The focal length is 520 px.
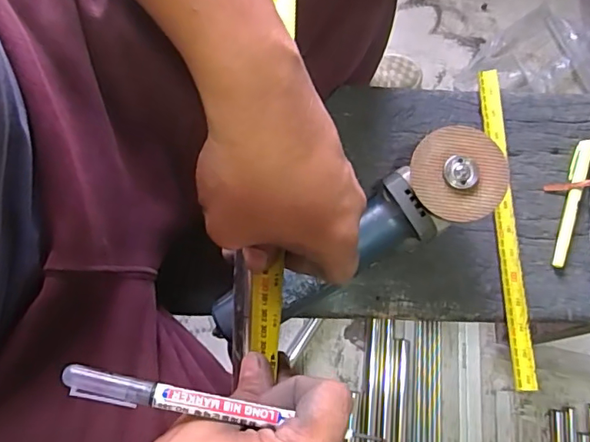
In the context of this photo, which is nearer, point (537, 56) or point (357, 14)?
point (357, 14)

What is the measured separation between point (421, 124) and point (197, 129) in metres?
0.261

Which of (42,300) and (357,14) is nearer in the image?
(42,300)

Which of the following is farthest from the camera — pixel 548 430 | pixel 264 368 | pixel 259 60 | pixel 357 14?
pixel 548 430

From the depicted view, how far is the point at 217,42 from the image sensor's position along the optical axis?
0.231 m

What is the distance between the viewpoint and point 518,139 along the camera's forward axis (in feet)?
1.825

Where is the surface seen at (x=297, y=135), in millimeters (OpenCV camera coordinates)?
(1, -42, 253)

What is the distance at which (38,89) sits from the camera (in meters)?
0.334

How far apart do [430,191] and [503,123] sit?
0.550 feet

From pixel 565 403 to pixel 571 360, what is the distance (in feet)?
0.234

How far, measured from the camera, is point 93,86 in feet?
1.215

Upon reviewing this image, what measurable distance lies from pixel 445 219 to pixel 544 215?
0.514 feet

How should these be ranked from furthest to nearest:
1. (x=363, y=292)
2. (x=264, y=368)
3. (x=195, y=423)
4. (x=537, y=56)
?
(x=537, y=56) → (x=363, y=292) → (x=264, y=368) → (x=195, y=423)

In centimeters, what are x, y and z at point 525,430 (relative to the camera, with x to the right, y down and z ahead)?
(38.9, 35.5, 88.1)

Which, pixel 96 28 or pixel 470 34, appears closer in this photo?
pixel 96 28

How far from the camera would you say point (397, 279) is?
527 mm

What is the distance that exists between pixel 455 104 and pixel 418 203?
15.7 centimetres

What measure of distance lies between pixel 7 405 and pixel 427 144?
37.5cm

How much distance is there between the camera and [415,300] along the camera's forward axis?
1.733ft

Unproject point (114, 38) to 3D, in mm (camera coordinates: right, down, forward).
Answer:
(-130, -132, 373)

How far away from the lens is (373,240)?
0.486 m

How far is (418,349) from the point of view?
89.5cm

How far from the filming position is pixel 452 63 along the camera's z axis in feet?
3.260
